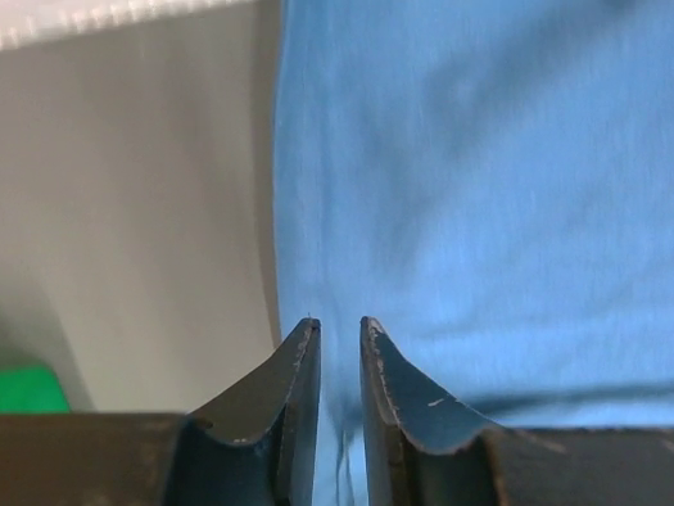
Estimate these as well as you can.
* **est. distance the spot at pixel (637, 497) to the spot at pixel (104, 156) (m):** 0.196
* **more remote of the spot at pixel (637, 497) and the spot at pixel (53, 52):** spot at pixel (53, 52)
* **distance from camera to the spot at pixel (21, 379) (m):** 0.208
* **the spot at pixel (521, 248) range from camera (m):** 0.200
* **viewer distance to the spot at pixel (104, 156) (m):** 0.187
* **depth reading for the spot at pixel (428, 285) (m):** 0.205
* **depth to the spot at pixel (234, 135) (m):** 0.185
